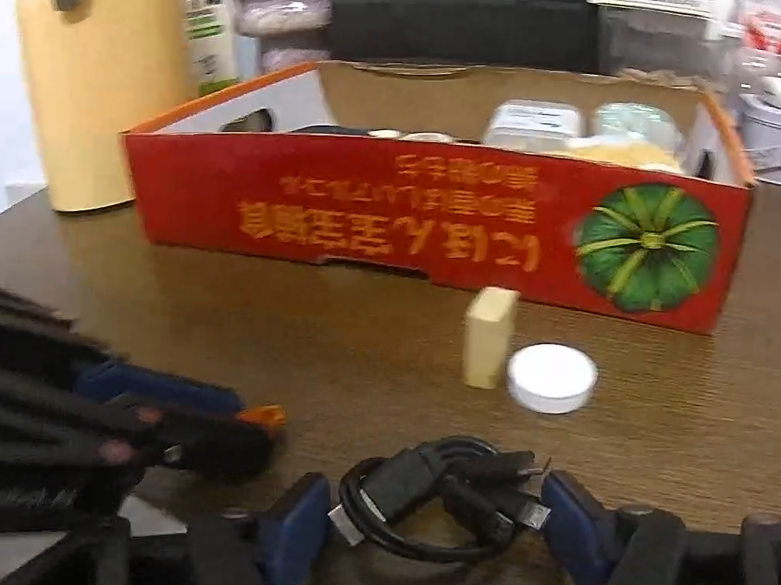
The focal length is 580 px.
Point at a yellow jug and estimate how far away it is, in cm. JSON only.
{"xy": [100, 15], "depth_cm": 29.7}
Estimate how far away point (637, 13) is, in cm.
38.6
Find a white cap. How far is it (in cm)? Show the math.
Location: (551, 377)
Opposite edges: (507, 378), (596, 378)
Apparent size = 596 - 507 = 89 px
Physical size ~ 3.1 cm
Distance from the camera = focal length * physical size / apparent size = 580 * 3.1 / 89 = 20.2 cm
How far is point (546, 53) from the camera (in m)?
0.448
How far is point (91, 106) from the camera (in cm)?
32.9
